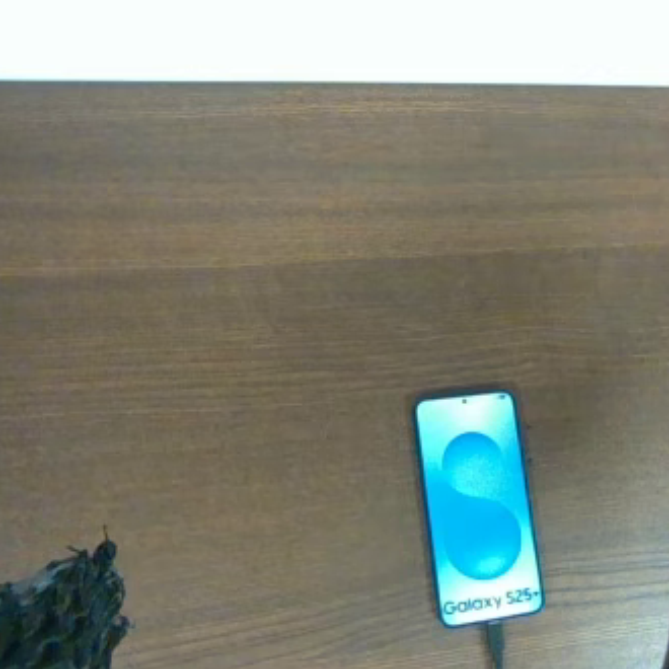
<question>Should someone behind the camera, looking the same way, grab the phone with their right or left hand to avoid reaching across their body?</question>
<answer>right</answer>
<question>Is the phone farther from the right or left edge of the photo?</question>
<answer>left</answer>
